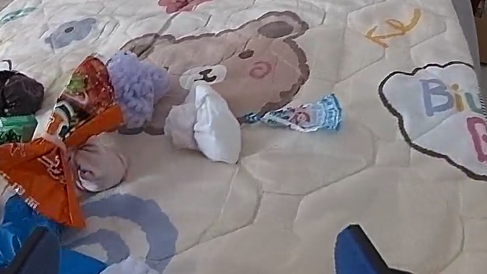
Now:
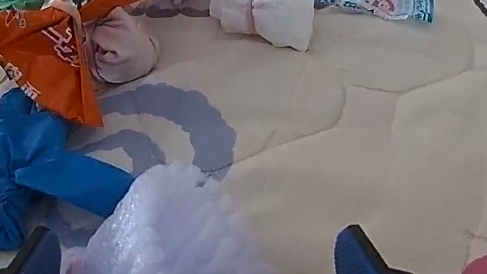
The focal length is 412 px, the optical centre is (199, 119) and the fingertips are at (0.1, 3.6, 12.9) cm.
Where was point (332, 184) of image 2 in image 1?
[243, 266]
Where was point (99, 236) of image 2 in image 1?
out of view
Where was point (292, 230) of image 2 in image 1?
out of view
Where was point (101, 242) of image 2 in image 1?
out of view
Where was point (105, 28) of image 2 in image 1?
[84, 152]
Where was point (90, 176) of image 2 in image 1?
[77, 266]
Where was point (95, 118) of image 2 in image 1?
[79, 222]
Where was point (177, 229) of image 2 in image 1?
out of view
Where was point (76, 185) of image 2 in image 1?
[67, 272]
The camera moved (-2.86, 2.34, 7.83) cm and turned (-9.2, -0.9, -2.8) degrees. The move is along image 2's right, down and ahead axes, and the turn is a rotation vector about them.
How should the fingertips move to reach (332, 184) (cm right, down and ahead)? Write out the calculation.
In image 1: (243, 266)
Lens distortion: small
With the camera's turn undone = (243, 266) rotated by (9.2, 0.9, 2.8) degrees = (242, 197)
Shift in x = 242 - 332 = -90 px
Pixels from centre = 242 - 199 = 43 px
Depth = (focal length * move right - pixels from centre * move ahead) / shift = (412 * (-2.86) - 43 * 7.83) / (-90) = (-1178.32 - 336.69) / (-90) = -1515.01 / (-90) = 16.8 cm
Right of the camera ≈ 5.7 cm
Down from the camera ≈ 2.8 cm
Offset = (right, down, depth) - fingertips = (5.7, 2.8, 16.8) - (0.1, 3.6, 12.9) = (5.6, -0.8, 3.9) cm
Between the fingers? no
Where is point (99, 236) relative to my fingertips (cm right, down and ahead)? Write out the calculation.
In image 1: out of view, so can't triangulate
Depth by eye ≈ 11.3 cm
Right of the camera ≈ -2.9 cm
Down from the camera ≈ 3.4 cm
Offset = (right, down, depth) - fingertips = (-2.9, 3.4, 11.3) - (0.1, 3.6, 12.9) = (-3.0, -0.2, -1.6) cm
Between the fingers? maybe
